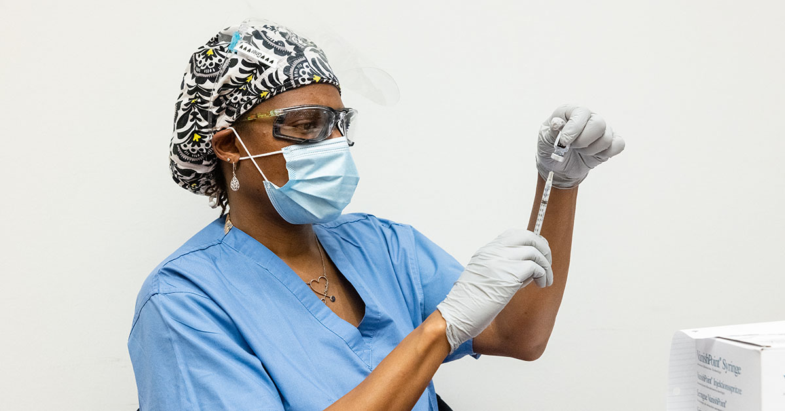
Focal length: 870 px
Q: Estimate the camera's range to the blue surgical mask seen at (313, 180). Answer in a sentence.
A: The distance between the camera and the blue surgical mask seen at (313, 180) comes out to 42.3 inches.
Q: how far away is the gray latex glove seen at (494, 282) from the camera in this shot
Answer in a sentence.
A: The gray latex glove seen at (494, 282) appears at a camera distance of 39.3 inches.
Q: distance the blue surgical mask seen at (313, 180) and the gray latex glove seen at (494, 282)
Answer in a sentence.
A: The straight-line distance between the blue surgical mask seen at (313, 180) and the gray latex glove seen at (494, 282) is 10.2 inches.
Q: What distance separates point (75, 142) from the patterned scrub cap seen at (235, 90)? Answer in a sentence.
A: In the real scene, point (75, 142) and the patterned scrub cap seen at (235, 90) are separated by 15.1 inches, point to point.
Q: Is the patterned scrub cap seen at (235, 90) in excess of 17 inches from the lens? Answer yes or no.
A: yes
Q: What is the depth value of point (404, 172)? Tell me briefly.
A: Point (404, 172) sits 56.5 inches from the camera.
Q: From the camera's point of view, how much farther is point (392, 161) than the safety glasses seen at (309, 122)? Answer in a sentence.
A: Relative to the safety glasses seen at (309, 122), point (392, 161) is further back by 13.9 inches.
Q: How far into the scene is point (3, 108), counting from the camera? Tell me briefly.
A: From the lens, point (3, 108) is about 51.3 inches away.
